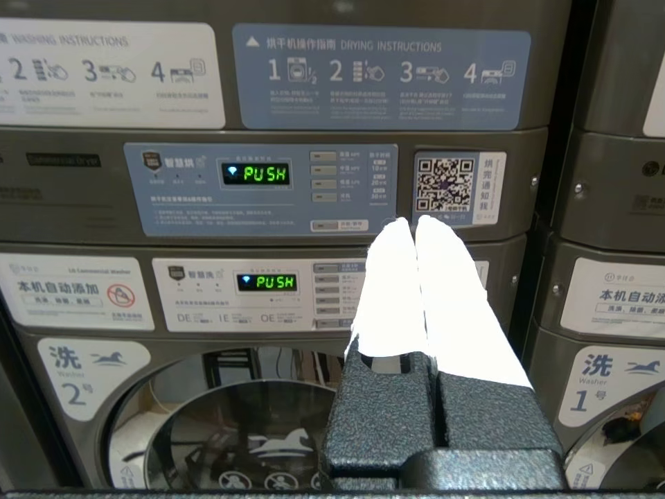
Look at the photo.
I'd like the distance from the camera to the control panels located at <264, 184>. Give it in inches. That's 19.3in.
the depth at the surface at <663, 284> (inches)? Approximately 20.0in.
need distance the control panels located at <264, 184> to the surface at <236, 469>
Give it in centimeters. About 48.7cm, straight-line.
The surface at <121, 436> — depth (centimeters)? That's 70.1cm.
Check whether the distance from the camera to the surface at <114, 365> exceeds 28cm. Yes.
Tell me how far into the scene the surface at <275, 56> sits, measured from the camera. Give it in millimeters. Estimated at 431mm.
